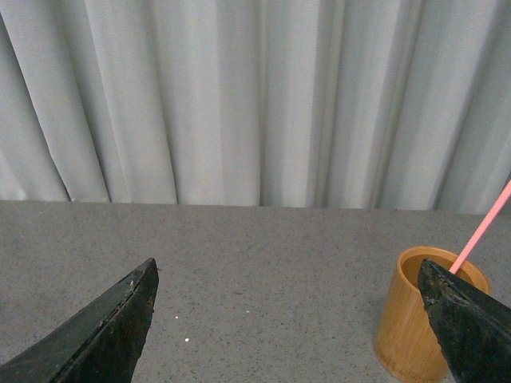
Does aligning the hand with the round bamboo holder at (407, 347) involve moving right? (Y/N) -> Y.
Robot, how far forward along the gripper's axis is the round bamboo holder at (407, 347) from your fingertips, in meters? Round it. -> 0.13 meters.
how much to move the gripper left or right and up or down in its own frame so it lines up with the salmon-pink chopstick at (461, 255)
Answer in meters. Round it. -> Right by 0.19 meters, down by 0.14 meters.
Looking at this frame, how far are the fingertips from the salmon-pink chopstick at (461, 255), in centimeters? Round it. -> 29 centimeters.
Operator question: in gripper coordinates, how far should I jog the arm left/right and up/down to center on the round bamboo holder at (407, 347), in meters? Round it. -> Right by 0.15 meters, down by 0.23 meters.
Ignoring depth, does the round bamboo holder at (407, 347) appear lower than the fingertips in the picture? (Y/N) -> Y.
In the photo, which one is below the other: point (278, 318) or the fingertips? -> Point (278, 318).
